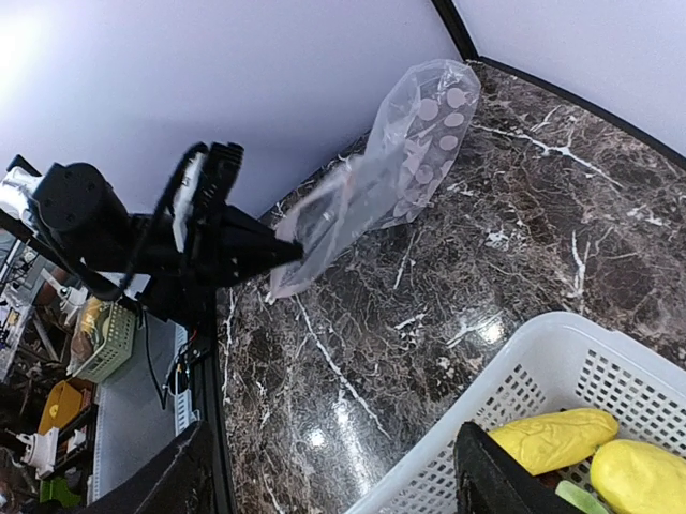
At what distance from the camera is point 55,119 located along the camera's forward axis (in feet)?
1.770

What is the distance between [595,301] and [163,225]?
40.5cm

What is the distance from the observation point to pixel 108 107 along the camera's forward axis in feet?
1.860

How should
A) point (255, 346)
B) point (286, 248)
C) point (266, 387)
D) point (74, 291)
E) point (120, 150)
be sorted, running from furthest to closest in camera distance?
point (74, 291) > point (120, 150) > point (255, 346) > point (266, 387) > point (286, 248)

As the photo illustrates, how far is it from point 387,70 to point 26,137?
2.488 feet

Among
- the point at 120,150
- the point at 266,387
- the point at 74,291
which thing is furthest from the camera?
the point at 74,291

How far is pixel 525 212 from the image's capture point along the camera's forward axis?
0.400 m

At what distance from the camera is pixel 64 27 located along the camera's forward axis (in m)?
0.446

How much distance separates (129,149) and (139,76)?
14.9 cm

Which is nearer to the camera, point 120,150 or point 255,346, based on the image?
point 255,346

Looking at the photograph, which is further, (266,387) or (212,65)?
(212,65)

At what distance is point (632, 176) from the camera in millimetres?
326

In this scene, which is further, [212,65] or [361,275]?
[212,65]

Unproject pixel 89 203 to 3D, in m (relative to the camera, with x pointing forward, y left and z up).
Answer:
(0.217, 0.171, 0.038)

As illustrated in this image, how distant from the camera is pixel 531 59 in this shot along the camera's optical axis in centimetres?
50.0

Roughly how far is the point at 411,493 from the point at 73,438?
1.001 meters

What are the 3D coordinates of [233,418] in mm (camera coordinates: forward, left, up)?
(497, 149, -238)

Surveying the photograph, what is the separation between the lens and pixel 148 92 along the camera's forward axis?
578 millimetres

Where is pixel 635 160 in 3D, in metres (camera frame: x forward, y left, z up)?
(0.332, -0.368, 0.119)

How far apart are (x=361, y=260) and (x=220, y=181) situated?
310 millimetres

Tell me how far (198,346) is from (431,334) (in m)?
0.434

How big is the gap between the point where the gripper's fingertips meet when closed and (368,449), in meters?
0.309

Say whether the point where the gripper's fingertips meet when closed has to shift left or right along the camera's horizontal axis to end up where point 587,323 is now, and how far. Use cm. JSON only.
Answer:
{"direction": "right", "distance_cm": 17.3}

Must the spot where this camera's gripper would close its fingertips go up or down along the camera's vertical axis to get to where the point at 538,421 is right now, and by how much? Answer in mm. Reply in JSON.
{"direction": "down", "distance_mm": 70}

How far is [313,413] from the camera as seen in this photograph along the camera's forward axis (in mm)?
424

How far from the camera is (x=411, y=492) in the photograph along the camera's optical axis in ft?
0.763

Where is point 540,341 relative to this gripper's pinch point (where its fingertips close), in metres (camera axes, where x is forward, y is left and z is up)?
(0.135, -0.147, -0.007)
